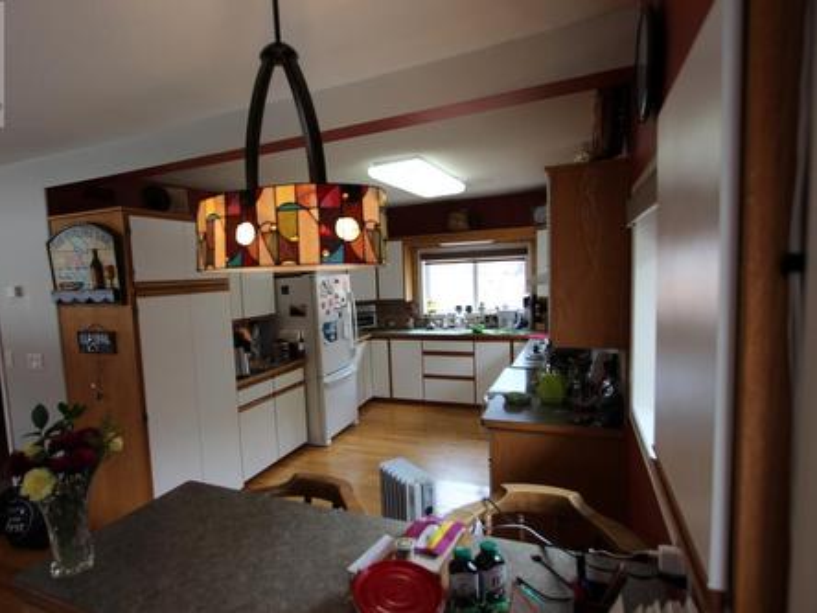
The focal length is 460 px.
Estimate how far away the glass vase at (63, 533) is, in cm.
131.2
